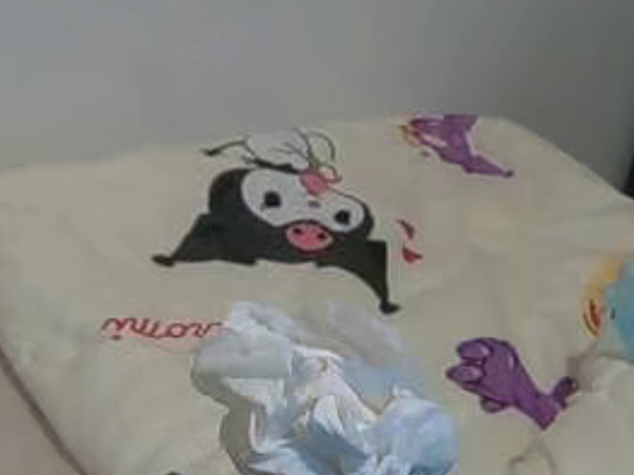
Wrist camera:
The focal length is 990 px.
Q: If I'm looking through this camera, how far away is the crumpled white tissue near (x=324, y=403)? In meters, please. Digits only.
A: 0.098
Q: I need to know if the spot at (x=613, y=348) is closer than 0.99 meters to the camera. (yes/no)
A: yes
